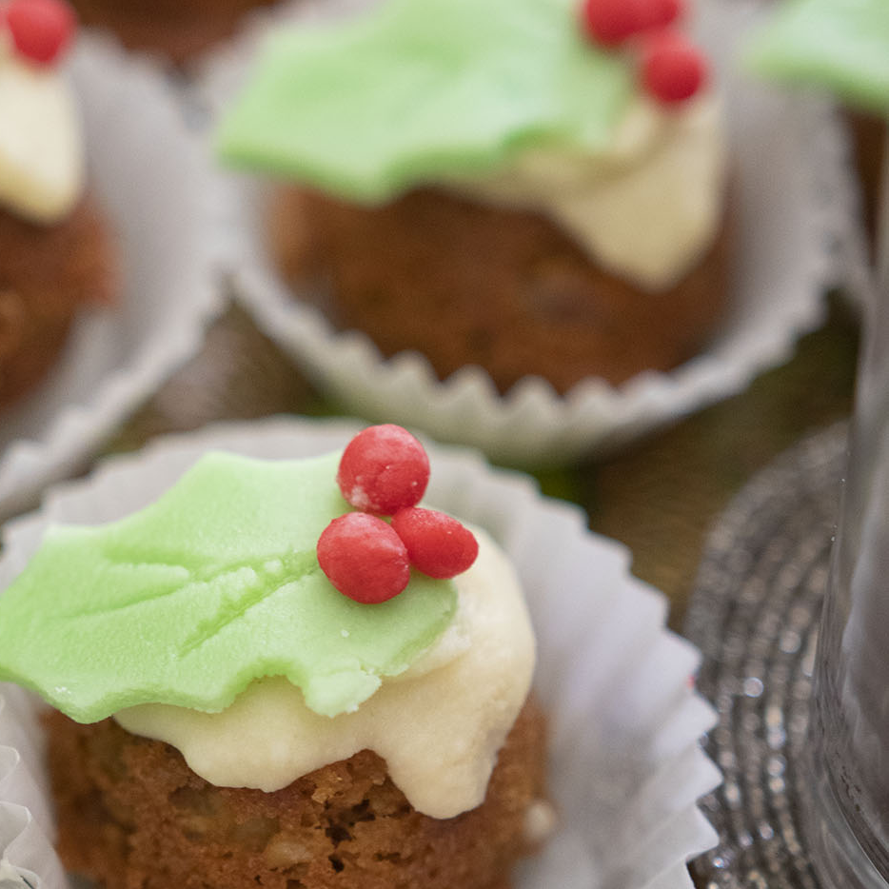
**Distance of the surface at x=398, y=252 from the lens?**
28.3 centimetres

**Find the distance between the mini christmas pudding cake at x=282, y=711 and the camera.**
21.6 centimetres

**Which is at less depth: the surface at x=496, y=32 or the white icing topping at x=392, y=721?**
The white icing topping at x=392, y=721

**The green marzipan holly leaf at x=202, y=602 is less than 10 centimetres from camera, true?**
Nope

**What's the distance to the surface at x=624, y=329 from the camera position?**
28.1 centimetres

